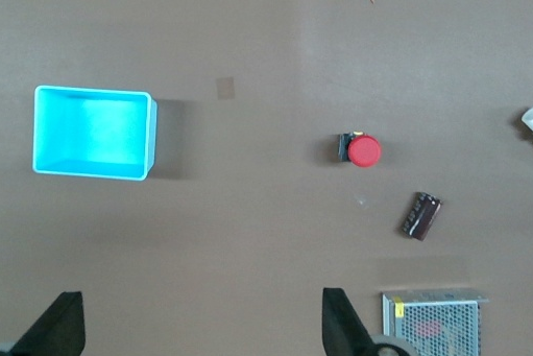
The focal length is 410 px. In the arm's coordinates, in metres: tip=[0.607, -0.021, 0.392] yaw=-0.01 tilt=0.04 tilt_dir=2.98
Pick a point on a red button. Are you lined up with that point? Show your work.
Red button: pixel (365, 147)
Going straight down, the gripper lands at: (235, 167)
Error right in the picture ≈ 0.157 m
Error up in the picture ≈ 0.032 m
Picture right, in the arm's axes = (cos(yaw), sin(yaw)) = (cos(-0.01), sin(-0.01)) = (1.000, -0.010)
Picture up, in the arm's axes = (-sin(yaw), cos(yaw)) = (0.010, 1.000)
Move = error right × picture right + error up × picture up = 0.157 × (1.000, -0.010) + 0.032 × (0.010, 1.000) = (0.157, 0.030) m
New position = tip + move = (0.607, -0.021) + (0.157, 0.030) = (0.764, 0.009) m
Length of the move = √(0.157² + 0.030²) = 0.160 m
Lined up (within 0.02 m)? 0.160 ≥ 0.02, so no
